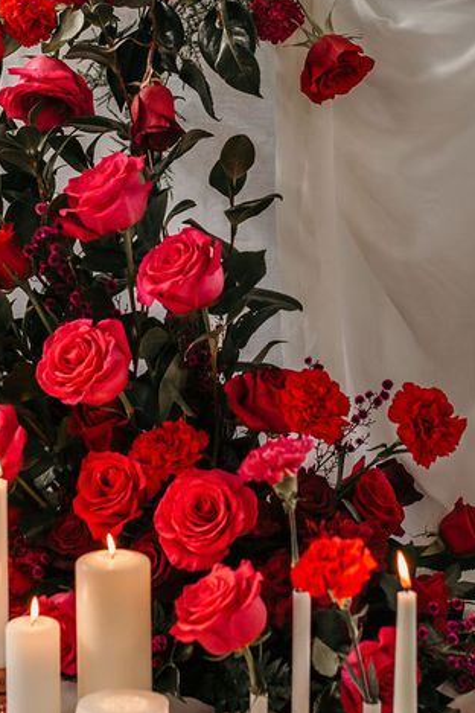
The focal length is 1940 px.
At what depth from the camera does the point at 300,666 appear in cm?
159

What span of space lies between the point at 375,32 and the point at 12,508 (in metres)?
0.58

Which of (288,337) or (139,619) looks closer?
(139,619)

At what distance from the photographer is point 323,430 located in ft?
5.53

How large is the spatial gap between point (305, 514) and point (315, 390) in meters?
0.15

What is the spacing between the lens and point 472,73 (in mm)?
1858

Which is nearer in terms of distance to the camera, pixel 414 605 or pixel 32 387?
pixel 414 605

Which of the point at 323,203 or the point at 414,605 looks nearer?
the point at 414,605

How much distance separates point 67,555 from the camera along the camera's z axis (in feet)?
6.04

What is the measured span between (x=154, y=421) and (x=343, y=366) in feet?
0.80

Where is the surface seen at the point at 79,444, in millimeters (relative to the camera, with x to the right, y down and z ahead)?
(-148, 82, 1838)

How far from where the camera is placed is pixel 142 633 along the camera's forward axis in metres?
1.68

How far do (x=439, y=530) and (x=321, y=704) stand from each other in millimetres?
225

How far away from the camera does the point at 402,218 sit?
6.35ft

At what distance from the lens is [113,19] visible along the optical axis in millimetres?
1800

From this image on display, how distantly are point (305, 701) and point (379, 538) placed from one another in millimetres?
221

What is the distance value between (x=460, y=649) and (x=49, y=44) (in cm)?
66

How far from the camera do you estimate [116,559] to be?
5.43 feet

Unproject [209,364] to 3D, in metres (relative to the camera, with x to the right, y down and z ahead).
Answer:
(-0.03, 0.01, 1.83)

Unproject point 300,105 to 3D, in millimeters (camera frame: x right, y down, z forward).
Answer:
(63, -249, 1923)

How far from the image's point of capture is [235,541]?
1767 mm
